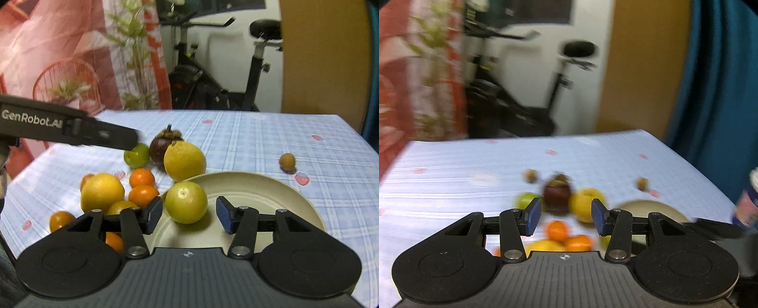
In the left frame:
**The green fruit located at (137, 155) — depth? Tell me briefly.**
Its depth is about 26.6 cm.

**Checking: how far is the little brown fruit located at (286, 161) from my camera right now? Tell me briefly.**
About 22.6 cm from the camera.

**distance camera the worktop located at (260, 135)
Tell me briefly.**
It's 33.5 cm away.

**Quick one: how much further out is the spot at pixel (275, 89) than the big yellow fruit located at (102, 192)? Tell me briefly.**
I'd say 83.3 cm.

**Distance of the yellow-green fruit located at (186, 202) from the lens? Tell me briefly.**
Close to 16.0 cm.

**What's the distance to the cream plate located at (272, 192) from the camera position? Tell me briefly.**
Roughly 18.6 cm.

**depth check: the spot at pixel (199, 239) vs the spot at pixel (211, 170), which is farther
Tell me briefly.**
The spot at pixel (211, 170) is more distant.

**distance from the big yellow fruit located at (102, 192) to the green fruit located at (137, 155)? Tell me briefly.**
It's about 9.7 cm.

